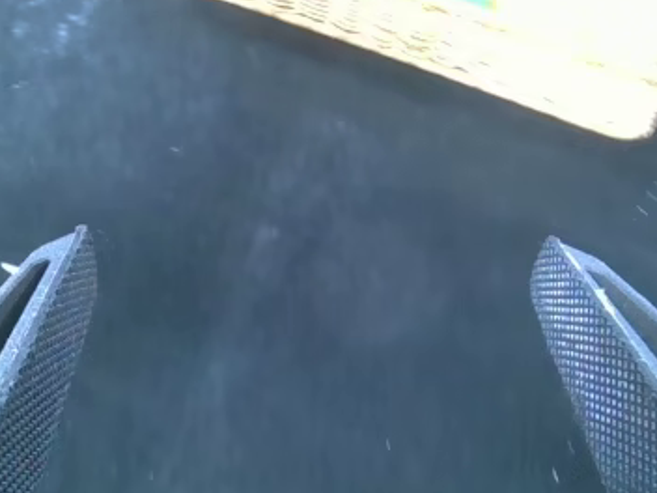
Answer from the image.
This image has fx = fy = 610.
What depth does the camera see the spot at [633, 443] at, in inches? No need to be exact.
Approx. 4 inches.

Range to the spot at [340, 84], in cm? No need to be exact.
Approx. 48 centimeters.

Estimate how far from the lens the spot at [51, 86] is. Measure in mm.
Approx. 444 millimeters.

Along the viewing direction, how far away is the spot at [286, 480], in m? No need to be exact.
Approx. 0.35 meters.

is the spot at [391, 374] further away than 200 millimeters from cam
Yes.

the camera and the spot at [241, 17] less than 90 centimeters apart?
Yes.

